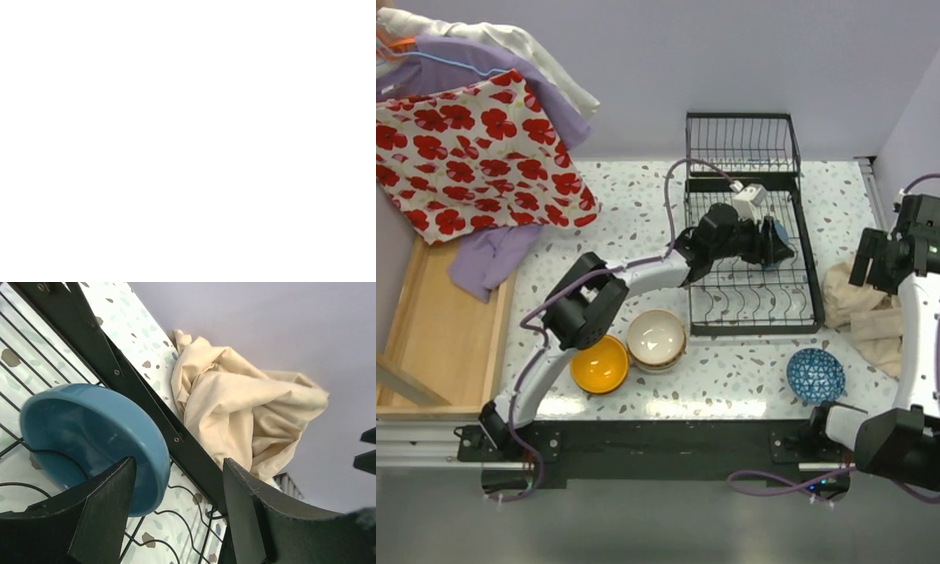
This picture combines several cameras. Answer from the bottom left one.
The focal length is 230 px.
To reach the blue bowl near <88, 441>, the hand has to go left.
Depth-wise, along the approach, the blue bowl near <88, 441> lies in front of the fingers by 4.2 cm.
